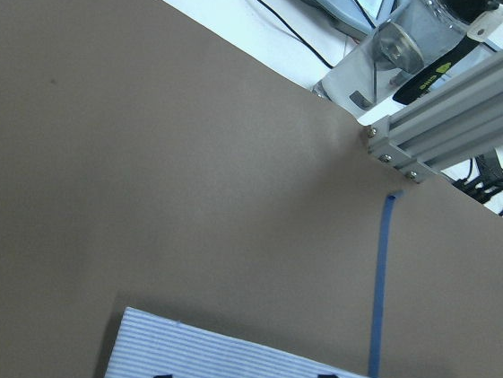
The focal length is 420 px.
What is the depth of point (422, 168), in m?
0.362
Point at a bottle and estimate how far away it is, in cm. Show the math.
Location: (426, 28)
Endpoints: (396, 10), (439, 57)
Apparent size = sqrt((439 - 396)^2 + (57 - 10)^2) = 64 px
Real size: about 6.6 cm
Depth = focal length * real size / apparent size = 420 * 6.6 / 64 = 43.3 cm
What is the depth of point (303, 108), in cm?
35.8
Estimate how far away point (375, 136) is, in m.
0.366
